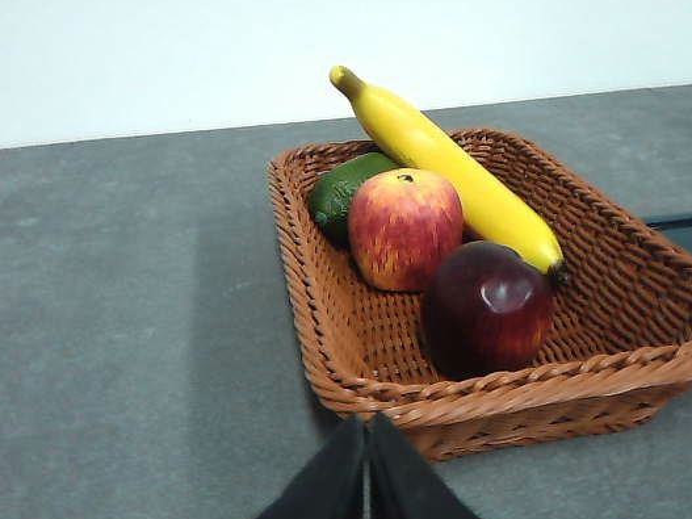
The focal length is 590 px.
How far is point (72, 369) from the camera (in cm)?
32.8
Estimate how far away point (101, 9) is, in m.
0.602
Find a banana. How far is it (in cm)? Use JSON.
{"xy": [462, 174], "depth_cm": 39.2}
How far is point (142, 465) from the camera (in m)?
0.269
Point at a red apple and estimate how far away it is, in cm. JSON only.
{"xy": [405, 229], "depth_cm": 33.1}
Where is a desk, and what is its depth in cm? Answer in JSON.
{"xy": [93, 365], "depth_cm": 33.0}
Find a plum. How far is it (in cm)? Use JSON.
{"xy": [486, 308], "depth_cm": 26.6}
